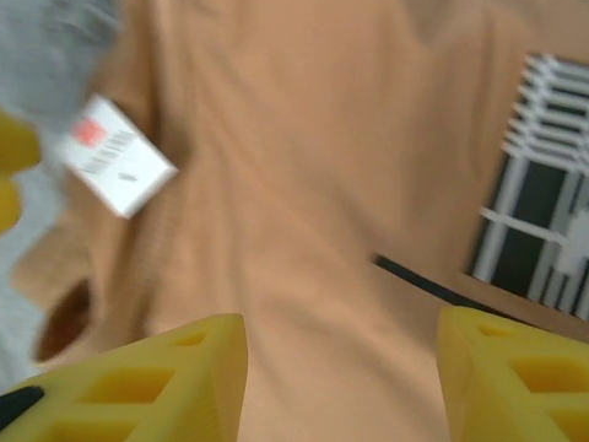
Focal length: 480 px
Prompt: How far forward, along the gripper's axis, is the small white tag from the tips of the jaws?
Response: Approximately 76 mm.

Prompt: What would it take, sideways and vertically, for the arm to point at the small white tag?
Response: 78 mm left and 4 mm up to line up with the small white tag.

